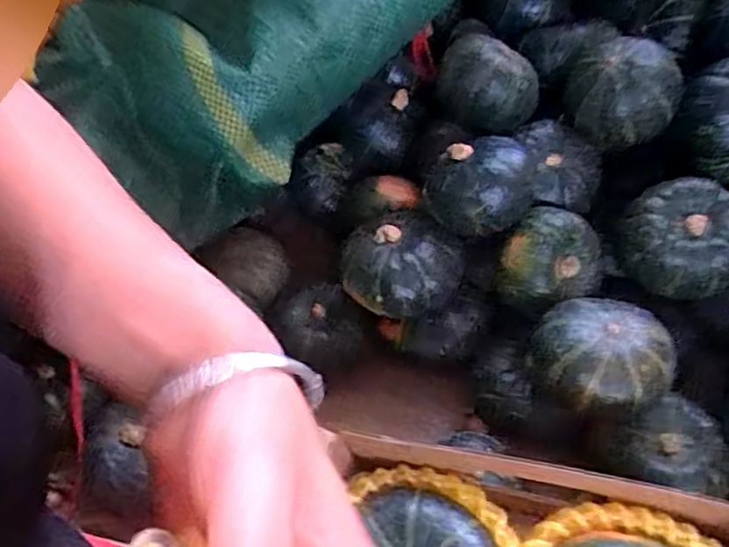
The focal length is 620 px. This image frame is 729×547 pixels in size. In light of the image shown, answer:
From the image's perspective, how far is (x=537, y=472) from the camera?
12.32 inches

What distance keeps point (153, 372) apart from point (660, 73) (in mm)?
408

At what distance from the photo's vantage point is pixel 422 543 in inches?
12.00

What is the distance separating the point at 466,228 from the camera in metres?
0.44

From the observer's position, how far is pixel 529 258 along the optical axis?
43.2 centimetres

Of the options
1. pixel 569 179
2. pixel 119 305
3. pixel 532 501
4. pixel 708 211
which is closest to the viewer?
pixel 119 305

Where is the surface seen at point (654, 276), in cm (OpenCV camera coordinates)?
(20.8, 0.2, 44.0)

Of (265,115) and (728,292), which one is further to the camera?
(728,292)

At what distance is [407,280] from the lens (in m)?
0.43

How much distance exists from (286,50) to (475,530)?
31.2 cm

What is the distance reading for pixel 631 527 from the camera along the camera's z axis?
0.988ft

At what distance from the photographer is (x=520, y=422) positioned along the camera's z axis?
1.386 ft

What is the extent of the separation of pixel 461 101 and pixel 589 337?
21.7cm

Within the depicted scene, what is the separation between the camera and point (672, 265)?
42.9 centimetres

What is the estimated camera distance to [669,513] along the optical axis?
0.30m

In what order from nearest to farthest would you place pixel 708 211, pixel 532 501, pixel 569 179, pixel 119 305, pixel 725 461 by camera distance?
pixel 119 305
pixel 532 501
pixel 725 461
pixel 708 211
pixel 569 179

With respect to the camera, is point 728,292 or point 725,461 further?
point 728,292

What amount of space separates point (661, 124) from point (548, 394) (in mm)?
230

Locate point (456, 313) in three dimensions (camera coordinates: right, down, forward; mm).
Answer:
(68, 30, 456)

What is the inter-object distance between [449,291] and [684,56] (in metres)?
0.30

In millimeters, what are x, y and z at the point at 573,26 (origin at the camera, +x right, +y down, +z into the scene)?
(185, -219, 546)

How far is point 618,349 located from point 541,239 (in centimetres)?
9.4

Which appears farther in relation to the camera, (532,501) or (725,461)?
(725,461)
